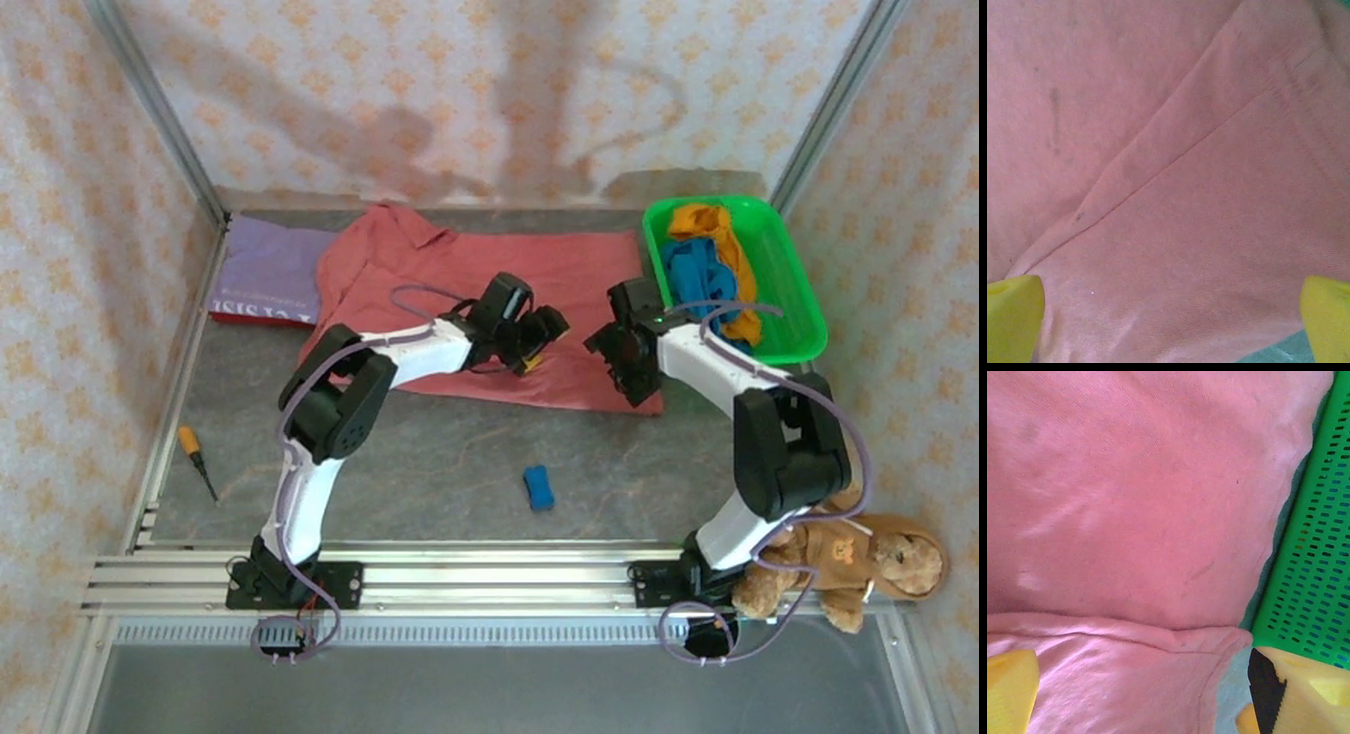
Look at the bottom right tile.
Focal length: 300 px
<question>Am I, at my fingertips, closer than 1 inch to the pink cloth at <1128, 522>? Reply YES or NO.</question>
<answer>NO</answer>
